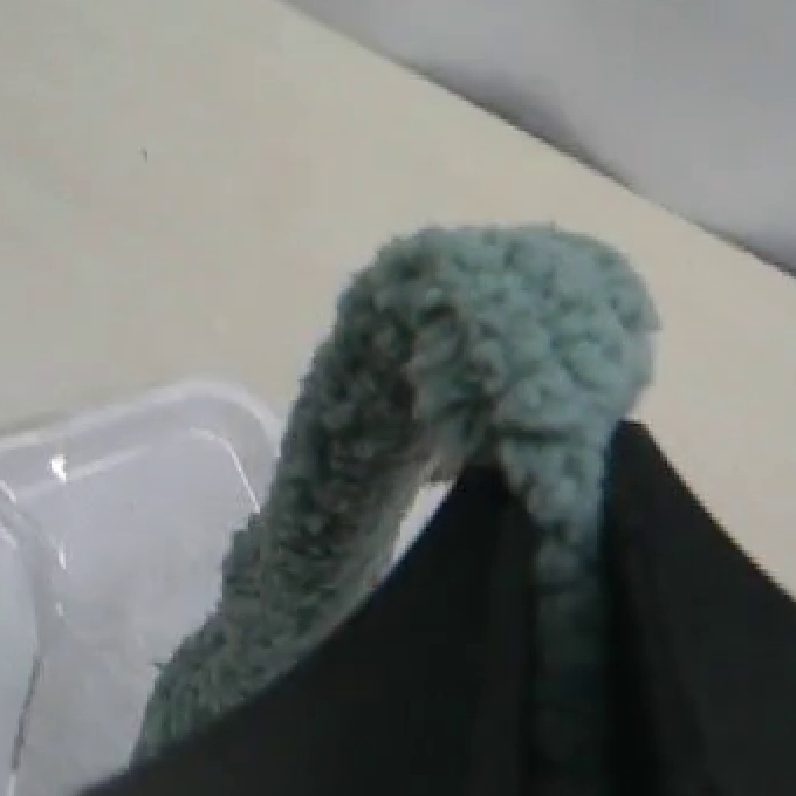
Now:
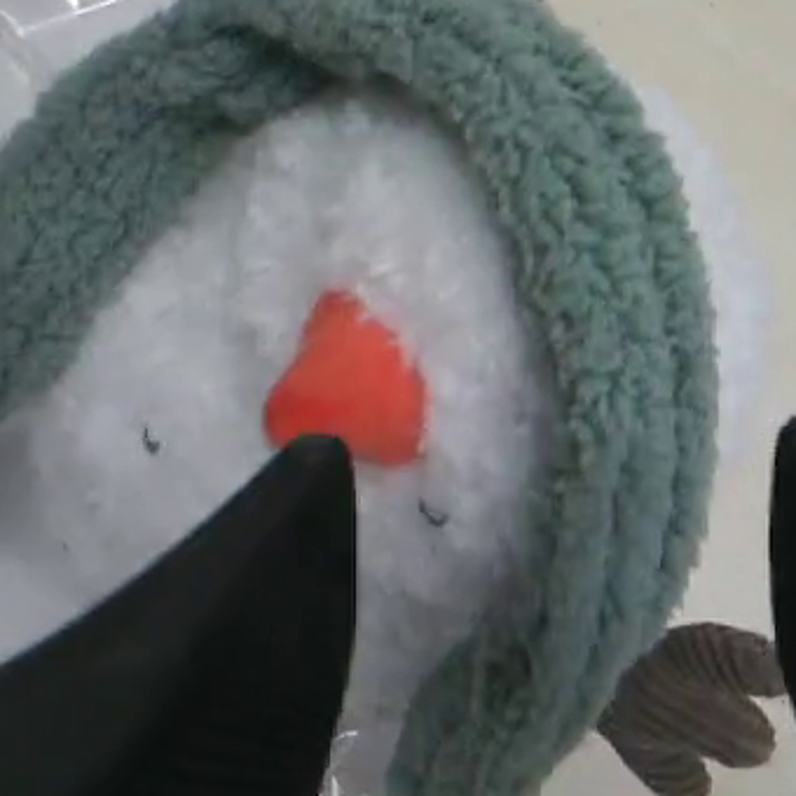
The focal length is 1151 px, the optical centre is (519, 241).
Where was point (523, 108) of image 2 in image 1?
hidden
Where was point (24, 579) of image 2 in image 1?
out of view
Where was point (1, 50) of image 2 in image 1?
out of view
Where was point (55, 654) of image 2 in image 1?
on the gripper
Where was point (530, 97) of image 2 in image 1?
hidden
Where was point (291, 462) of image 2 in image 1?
on the gripper
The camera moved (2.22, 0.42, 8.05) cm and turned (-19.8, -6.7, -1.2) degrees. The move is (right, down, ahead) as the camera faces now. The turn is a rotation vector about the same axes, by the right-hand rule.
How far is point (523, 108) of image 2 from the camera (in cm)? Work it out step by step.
In image 1: hidden, so can't triangulate
Depth: about 17.6 cm
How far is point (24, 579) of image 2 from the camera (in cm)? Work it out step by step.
In image 1: out of view, so can't triangulate
Depth: about 32.1 cm
